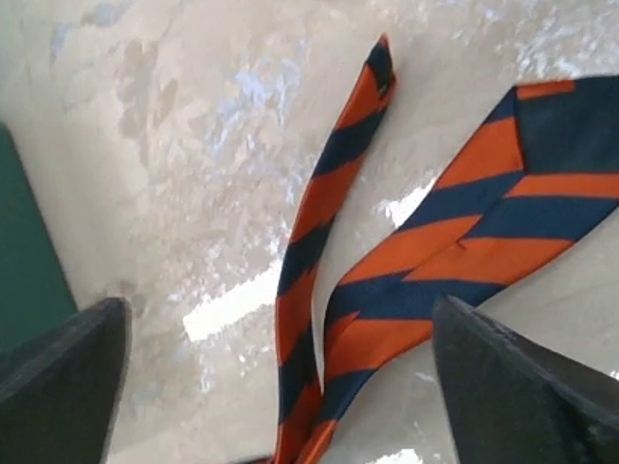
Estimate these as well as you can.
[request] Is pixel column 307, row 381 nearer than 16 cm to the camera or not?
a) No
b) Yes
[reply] a)
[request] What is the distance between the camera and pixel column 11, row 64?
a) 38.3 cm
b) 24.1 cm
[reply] a)
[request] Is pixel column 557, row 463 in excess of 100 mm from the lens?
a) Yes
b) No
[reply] b)
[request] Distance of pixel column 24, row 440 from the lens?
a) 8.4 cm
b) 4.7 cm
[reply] a)
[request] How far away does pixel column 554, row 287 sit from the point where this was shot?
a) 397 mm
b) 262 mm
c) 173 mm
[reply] b)
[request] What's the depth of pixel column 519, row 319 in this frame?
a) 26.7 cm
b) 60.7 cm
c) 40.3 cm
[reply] a)
